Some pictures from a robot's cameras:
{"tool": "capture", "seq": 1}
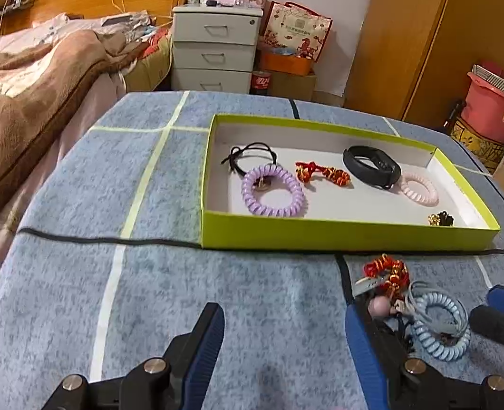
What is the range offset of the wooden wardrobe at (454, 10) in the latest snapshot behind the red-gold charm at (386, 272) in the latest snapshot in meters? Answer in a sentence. The wooden wardrobe at (454, 10) in the latest snapshot sits 0.512 metres further back.
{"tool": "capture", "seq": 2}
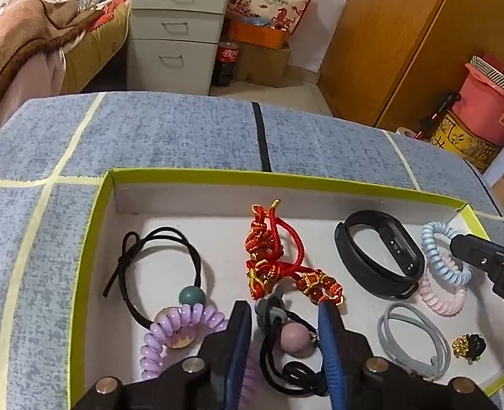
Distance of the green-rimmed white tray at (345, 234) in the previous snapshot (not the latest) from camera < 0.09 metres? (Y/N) N
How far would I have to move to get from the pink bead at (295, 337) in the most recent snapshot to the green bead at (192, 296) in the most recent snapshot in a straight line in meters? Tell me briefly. Looks like 0.051 metres.
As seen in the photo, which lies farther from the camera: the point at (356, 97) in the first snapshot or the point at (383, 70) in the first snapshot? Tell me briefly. Looks like the point at (356, 97) in the first snapshot.
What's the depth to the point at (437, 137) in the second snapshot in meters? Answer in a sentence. Its depth is about 0.923 metres.
